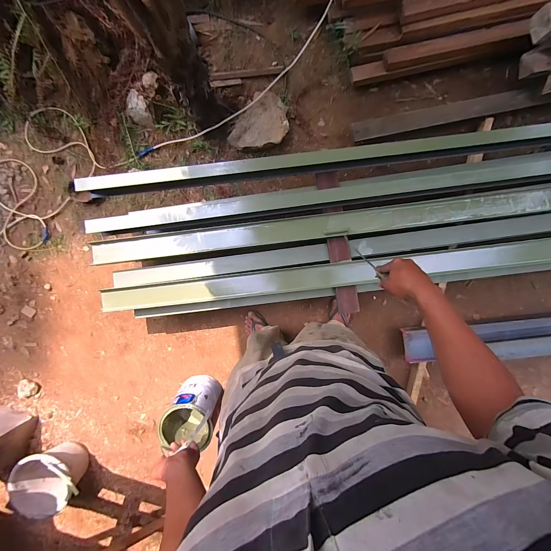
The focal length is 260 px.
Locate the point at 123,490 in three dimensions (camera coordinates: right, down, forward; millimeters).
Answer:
(-809, 1143, 1395)

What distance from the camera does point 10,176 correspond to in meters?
1.445

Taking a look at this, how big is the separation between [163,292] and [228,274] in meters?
0.286

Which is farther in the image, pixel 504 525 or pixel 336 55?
pixel 336 55

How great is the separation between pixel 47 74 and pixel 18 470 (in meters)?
1.859

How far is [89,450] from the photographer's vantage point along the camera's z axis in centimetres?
137.4

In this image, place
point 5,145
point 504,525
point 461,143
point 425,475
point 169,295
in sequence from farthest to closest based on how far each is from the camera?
point 5,145 > point 461,143 > point 169,295 > point 425,475 > point 504,525

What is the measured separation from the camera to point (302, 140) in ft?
4.534

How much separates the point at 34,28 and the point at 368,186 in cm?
161.2

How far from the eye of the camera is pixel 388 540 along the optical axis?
0.155 meters

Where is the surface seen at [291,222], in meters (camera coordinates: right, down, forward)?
(0.067, -0.229, 1.132)

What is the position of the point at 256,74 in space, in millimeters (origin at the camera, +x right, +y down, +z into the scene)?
(-99, -1044, 1359)

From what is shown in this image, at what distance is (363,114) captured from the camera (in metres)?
1.390

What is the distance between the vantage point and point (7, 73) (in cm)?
127.5

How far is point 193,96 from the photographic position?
1.091 metres

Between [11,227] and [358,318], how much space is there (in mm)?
1948

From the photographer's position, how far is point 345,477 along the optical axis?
201 millimetres

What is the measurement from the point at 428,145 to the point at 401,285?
3.888 feet

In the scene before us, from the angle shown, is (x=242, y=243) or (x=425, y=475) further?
(x=242, y=243)

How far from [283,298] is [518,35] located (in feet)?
5.152

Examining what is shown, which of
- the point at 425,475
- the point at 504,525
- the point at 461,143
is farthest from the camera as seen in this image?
the point at 461,143

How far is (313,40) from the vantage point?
1327 mm
